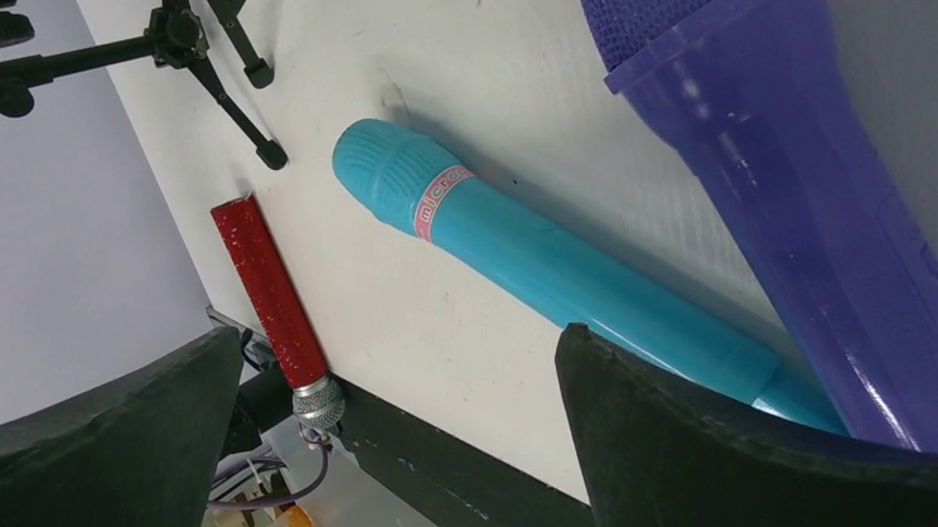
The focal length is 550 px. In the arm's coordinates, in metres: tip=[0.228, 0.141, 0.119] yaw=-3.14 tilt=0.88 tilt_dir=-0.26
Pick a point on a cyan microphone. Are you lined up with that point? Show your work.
Cyan microphone: at (551, 265)
Going straight down, the gripper lands at: (617, 199)
Offset right in the picture: about -0.007 m
Offset up in the picture: about -0.022 m
Picture right, in the arm's axes = (cos(yaw), sin(yaw)) = (cos(-3.14), sin(-3.14)) = (-1.000, -0.002)
Picture up, in the arm's axes = (-sin(yaw), cos(yaw)) = (0.002, -1.000)
Move = offset right * picture right + offset up * picture up = -0.007 * (-1.000, -0.002) + (-0.022) * (0.002, -1.000) = (0.007, 0.022) m
New position = tip + move = (0.228, 0.141) + (0.007, 0.022) = (0.235, 0.163) m
Distance to move = sqrt(0.007^2 + 0.022^2) = 0.023 m
Lined up (within 0.02 m)? 0.023 >= 0.02, so no
